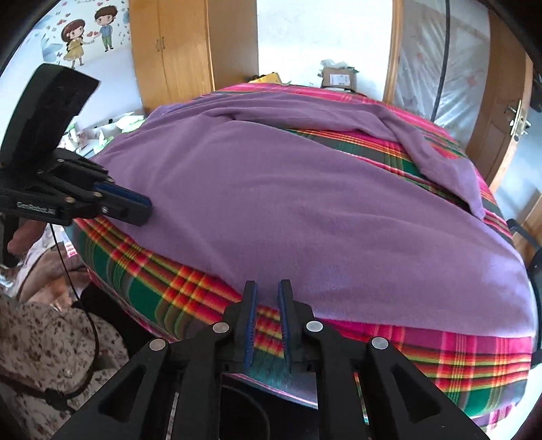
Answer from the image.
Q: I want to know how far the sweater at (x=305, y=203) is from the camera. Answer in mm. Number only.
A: 168
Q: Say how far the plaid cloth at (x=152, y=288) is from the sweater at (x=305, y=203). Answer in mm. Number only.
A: 136
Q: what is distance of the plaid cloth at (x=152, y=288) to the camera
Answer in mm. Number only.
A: 132
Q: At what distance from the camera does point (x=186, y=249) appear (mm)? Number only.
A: 149
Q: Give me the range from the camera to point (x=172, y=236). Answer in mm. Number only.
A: 156
